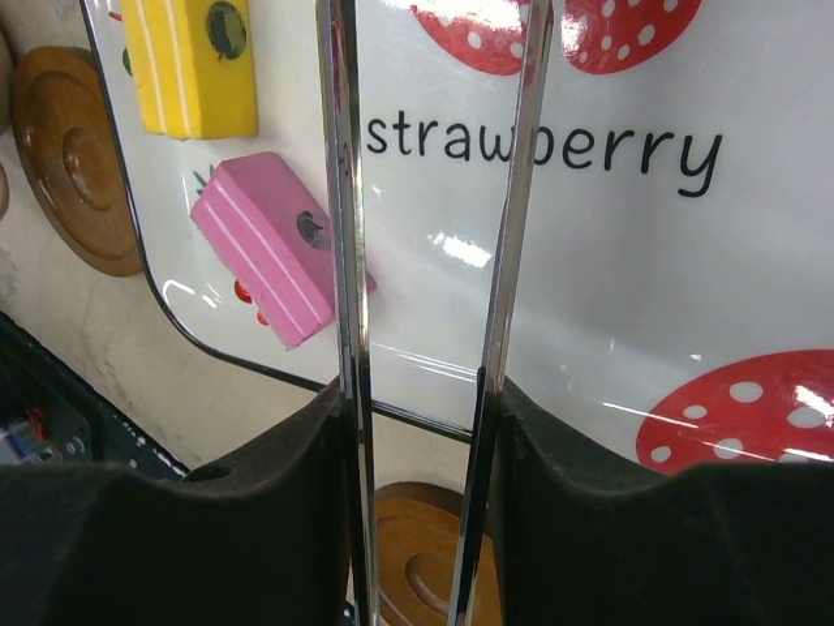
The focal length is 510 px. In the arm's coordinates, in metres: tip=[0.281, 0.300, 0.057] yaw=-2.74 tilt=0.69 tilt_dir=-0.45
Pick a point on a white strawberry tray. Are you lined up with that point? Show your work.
White strawberry tray: at (679, 251)
Spot straight below the gripper: (478, 325)
Gap right in the picture ≈ 0.060 m
Gap up in the picture ≈ 0.034 m
Picture right, in the arm's axes = (cos(yaw), sin(yaw)) = (cos(-2.74), sin(-2.74)) = (-0.920, -0.391)
Picture up, in the arm's axes = (-sin(yaw), cos(yaw)) = (0.391, -0.920)
Move = gap right × picture right + gap up × picture up = 0.060 × (-0.920, -0.391) + 0.034 × (0.391, -0.920) = (-0.042, -0.055) m
Goal = tip + move = (0.281, 0.300) + (-0.042, -0.055) = (0.239, 0.245) m
Distance to move = √((-0.042)² + (-0.055)²) = 0.069 m
Lined up (within 0.02 m)? 0.069 ≥ 0.02, so no
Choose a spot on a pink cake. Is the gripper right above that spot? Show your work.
Pink cake: at (256, 214)
Spot straight below the gripper: (478, 325)
Gap right in the picture ≈ -0.071 m
Gap up in the picture ≈ 0.038 m
Picture right, in the arm's axes = (cos(yaw), sin(yaw)) = (cos(-2.74), sin(-2.74)) = (-0.920, -0.391)
Picture up, in the arm's axes = (-sin(yaw), cos(yaw)) = (0.391, -0.920)
Move = gap right × picture right + gap up × picture up = -0.071 × (-0.920, -0.391) + 0.038 × (0.391, -0.920) = (0.080, -0.007) m
Goal = tip + move = (0.281, 0.300) + (0.080, -0.007) = (0.361, 0.293) m
Distance to move = √(0.080² + (-0.007)²) = 0.080 m
Lined up (within 0.02 m)? 0.080 ≥ 0.02, so no
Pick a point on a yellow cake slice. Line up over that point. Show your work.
Yellow cake slice: at (189, 46)
Spot straight below the gripper: (478, 325)
Gap right in the picture ≈ -0.090 m
Gap up in the picture ≈ 0.092 m
Picture right, in the arm's axes = (cos(yaw), sin(yaw)) = (cos(-2.74), sin(-2.74)) = (-0.920, -0.391)
Picture up, in the arm's axes = (-sin(yaw), cos(yaw)) = (0.391, -0.920)
Move = gap right × picture right + gap up × picture up = -0.090 × (-0.920, -0.391) + 0.092 × (0.391, -0.920) = (0.119, -0.049) m
Goal = tip + move = (0.281, 0.300) + (0.119, -0.049) = (0.400, 0.251) m
Distance to move = √(0.119² + (-0.049)²) = 0.129 m
Lined up to begin with (within 0.02 m)? 0.129 ≥ 0.02, so no
